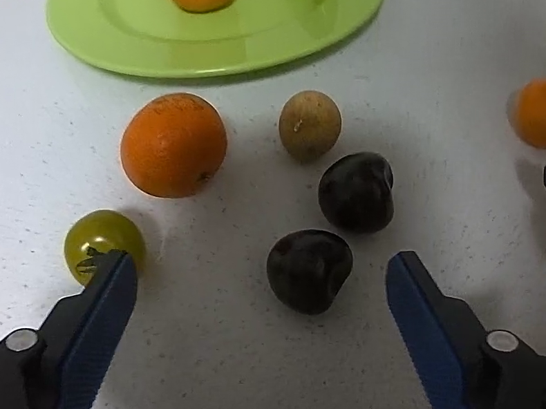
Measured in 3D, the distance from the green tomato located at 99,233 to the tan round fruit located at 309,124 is 0.088 m.
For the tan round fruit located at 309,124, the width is 0.027 m.
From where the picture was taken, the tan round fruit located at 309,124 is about 0.164 m away.
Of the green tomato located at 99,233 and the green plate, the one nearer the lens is the green tomato.
